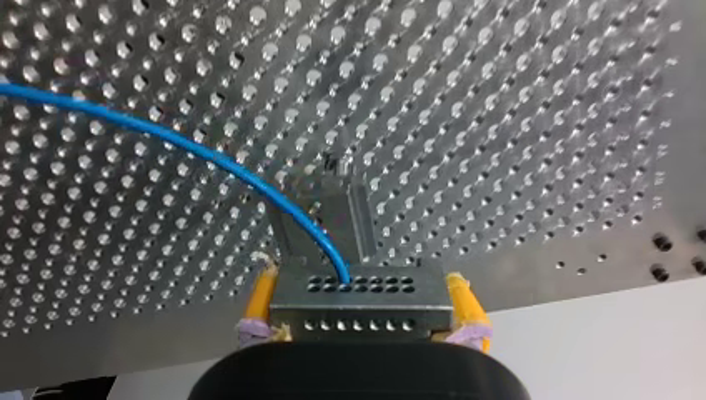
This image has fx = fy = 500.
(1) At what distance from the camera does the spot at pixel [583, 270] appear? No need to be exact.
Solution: 38 cm
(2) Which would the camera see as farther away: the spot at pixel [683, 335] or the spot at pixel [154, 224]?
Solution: The spot at pixel [683, 335]
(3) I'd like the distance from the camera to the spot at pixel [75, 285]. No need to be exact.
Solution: 39 cm
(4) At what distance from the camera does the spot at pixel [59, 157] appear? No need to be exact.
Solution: 32 cm
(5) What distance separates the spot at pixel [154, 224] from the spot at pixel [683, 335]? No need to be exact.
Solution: 62 cm
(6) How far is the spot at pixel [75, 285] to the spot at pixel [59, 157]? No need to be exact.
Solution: 11 cm
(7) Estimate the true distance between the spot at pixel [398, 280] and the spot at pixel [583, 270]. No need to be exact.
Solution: 31 cm
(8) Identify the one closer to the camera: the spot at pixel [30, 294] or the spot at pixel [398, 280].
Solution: The spot at pixel [398, 280]
